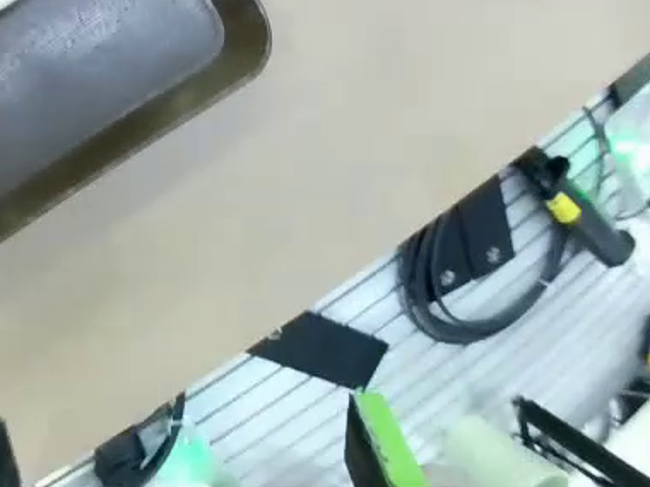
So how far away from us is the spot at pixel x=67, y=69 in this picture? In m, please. Seen from the camera, the spot at pixel x=67, y=69 lies at a depth of 0.327 metres.
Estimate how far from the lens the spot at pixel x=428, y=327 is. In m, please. Measured from the camera, the spot at pixel x=428, y=327 is 0.657 metres away.
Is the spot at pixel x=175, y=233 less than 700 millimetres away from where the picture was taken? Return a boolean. true
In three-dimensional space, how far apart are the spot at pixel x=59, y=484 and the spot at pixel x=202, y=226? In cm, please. A string stretched from the spot at pixel x=59, y=484 to the spot at pixel x=202, y=226 would measure 31.3 centimetres.
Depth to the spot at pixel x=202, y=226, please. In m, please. The camera is separated from the spot at pixel x=202, y=226 by 0.391 metres.
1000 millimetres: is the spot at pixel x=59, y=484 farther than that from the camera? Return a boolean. false
